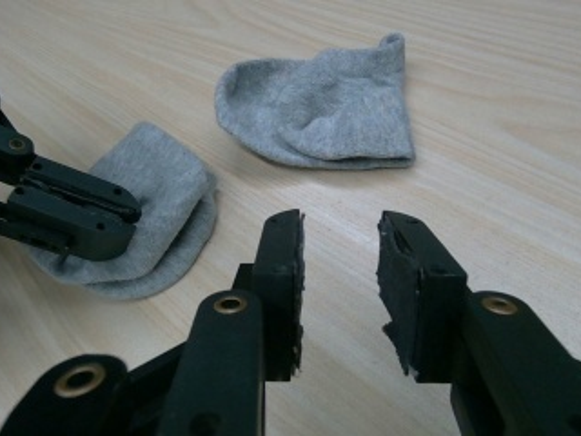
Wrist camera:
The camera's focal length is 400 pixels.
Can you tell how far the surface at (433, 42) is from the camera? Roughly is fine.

It's 9 inches away.

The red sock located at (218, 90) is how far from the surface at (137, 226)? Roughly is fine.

I'd need a view that shows the red sock, and this one doesn't.

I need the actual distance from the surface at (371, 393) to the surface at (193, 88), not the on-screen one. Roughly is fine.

Close to 8 inches.

